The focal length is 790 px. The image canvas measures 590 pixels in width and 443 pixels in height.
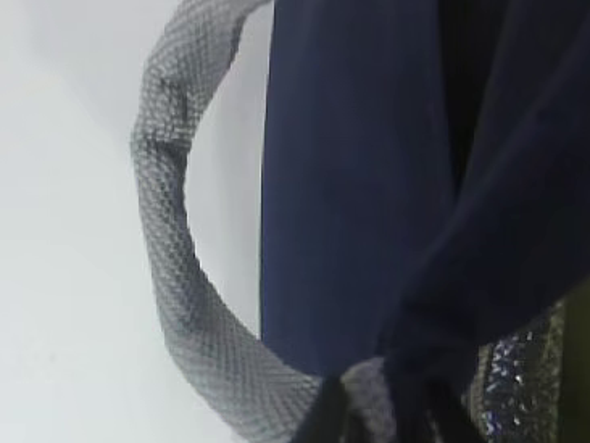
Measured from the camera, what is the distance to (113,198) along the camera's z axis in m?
0.266

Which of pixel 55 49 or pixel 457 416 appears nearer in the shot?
pixel 457 416

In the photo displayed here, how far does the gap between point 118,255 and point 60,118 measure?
0.048 meters

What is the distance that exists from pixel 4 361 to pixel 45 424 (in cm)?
2.4

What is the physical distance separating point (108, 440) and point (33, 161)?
0.093 metres

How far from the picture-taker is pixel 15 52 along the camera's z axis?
26.4 centimetres

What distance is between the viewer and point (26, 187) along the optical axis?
0.263 meters

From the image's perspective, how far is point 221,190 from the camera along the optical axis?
0.272 metres

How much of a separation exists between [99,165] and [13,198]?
2.8 cm

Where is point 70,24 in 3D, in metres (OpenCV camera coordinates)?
(-0.072, -0.064, 0.267)

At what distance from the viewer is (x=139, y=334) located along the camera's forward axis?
0.872 ft

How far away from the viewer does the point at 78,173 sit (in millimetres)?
265

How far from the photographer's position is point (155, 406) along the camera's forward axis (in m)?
0.266

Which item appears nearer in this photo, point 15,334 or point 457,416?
point 457,416

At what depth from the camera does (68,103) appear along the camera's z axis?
26.6 cm

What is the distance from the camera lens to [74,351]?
262 mm

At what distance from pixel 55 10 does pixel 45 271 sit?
0.084 m

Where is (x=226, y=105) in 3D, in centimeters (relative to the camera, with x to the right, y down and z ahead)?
(-2.3, -4.0, 27.4)

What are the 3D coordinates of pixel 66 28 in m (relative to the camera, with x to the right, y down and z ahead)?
(-0.073, -0.062, 0.267)
